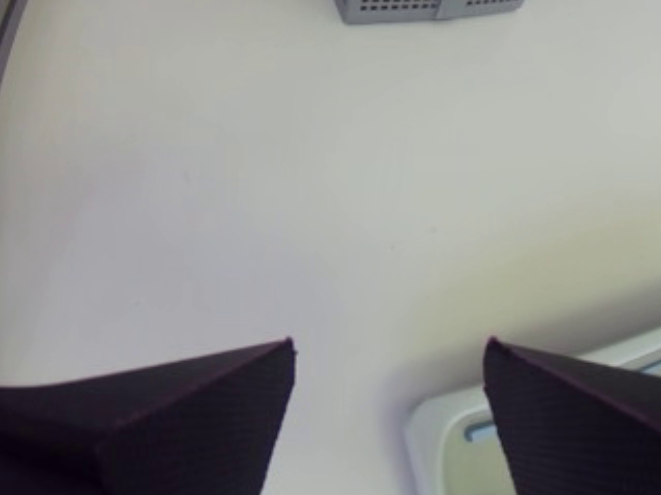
From the camera, how far is point x=521, y=204 (centimeters)? About 25.5 centimetres
From the camera, how far is point x=581, y=342 (centimeters)? About 22.9 centimetres
From the camera, how far is point x=133, y=330 (centimeters)? About 22.1 centimetres
